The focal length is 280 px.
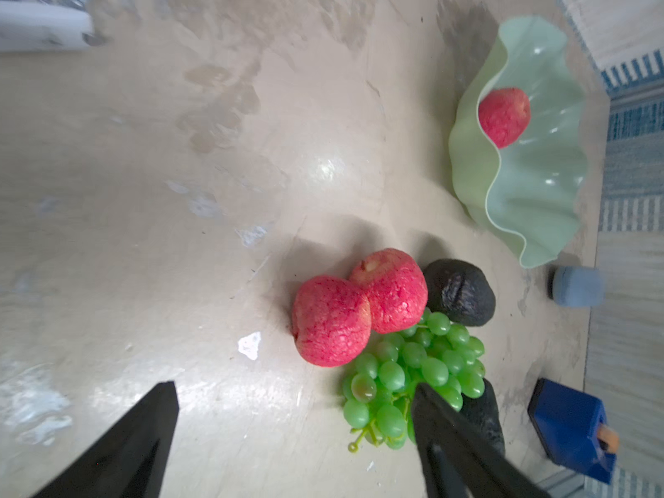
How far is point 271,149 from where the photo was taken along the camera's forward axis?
7.46 inches

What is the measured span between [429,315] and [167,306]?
0.224 m

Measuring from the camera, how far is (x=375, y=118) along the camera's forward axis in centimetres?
25.1

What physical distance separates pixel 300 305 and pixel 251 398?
0.236 ft

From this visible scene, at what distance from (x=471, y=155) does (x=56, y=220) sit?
0.303 metres

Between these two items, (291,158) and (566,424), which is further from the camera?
(566,424)

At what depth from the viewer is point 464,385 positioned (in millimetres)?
248

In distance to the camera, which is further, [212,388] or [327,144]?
[327,144]

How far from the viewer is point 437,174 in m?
0.310

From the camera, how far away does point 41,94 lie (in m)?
0.112

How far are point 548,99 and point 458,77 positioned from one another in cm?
11.7

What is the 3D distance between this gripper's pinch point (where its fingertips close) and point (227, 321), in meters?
0.097

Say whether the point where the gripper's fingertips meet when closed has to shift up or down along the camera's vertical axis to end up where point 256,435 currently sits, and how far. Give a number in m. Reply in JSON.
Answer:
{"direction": "down", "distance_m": 0.073}

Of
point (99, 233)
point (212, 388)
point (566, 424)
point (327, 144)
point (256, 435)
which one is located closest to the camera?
point (99, 233)

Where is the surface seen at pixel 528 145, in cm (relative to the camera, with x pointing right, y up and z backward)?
(24.0, 12.2, -38.5)

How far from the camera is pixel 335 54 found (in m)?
0.221

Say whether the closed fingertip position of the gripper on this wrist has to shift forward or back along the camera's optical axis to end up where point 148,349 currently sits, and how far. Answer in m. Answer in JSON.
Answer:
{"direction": "forward", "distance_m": 0.052}

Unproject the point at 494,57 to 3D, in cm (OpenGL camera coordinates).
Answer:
(13.6, 15.3, -25.7)

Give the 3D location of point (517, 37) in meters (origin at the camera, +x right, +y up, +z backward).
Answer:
(0.170, 0.186, -0.283)

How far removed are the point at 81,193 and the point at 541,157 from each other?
46.8 cm

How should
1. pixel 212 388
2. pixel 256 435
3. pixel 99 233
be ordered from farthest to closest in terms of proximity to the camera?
pixel 256 435 > pixel 212 388 > pixel 99 233

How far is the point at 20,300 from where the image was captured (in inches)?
4.39

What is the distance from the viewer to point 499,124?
0.973 feet

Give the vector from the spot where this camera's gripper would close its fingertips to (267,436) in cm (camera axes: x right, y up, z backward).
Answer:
(-3.3, -7.6, -10.2)

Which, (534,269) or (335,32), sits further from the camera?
(534,269)

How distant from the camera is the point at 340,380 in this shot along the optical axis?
0.237 meters
